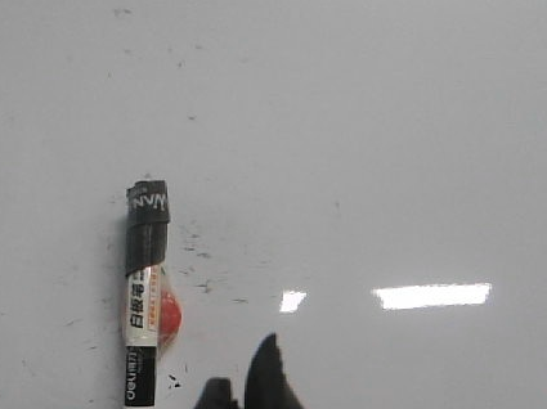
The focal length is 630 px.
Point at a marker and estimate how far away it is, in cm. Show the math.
Location: (147, 234)
Edges: (125, 325), (159, 326)
Span in pixels = sqrt((159 - 125)^2 + (326 - 325)^2) = 34 px
Actual span: about 1.6 cm
Depth = focal length * actual span / span in pixels = 630 * 1.6 / 34 = 29.6 cm
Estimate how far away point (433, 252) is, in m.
0.332
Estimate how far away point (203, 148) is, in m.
0.336
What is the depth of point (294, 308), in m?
0.329
